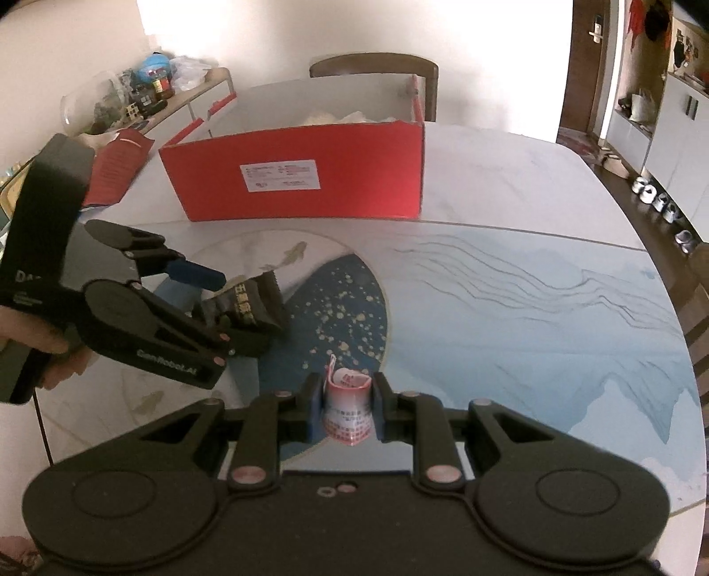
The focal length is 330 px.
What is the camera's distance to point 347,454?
19.2 centimetres

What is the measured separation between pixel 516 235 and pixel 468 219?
0.05 meters

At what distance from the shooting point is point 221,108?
1.270ft

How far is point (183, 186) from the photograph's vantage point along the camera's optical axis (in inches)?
12.90

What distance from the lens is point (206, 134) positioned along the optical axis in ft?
1.21

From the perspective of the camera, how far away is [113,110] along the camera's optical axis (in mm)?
737

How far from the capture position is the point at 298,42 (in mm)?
904

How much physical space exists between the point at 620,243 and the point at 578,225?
0.196 ft

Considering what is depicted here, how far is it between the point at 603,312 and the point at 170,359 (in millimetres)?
331

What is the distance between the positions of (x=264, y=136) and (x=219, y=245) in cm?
13.0

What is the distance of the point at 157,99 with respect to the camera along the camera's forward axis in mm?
911

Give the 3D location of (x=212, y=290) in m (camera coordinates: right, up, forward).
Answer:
(-0.120, 0.010, 0.274)

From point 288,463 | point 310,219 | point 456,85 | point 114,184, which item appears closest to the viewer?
point 288,463

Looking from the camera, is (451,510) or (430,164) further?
(430,164)

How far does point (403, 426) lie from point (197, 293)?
263mm

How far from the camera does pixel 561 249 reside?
0.28m

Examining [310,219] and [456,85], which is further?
[456,85]

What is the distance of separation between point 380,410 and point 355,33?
1.22 m

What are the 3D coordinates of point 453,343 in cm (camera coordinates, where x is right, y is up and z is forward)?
(7.8, -3.1, 23.5)

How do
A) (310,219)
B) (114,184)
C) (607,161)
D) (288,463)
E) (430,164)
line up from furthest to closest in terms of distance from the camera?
(607,161)
(114,184)
(430,164)
(310,219)
(288,463)

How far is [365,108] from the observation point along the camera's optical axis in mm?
418

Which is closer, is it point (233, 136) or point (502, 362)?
point (502, 362)

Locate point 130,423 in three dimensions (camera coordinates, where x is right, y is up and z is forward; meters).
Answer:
(-0.179, -0.100, 0.213)
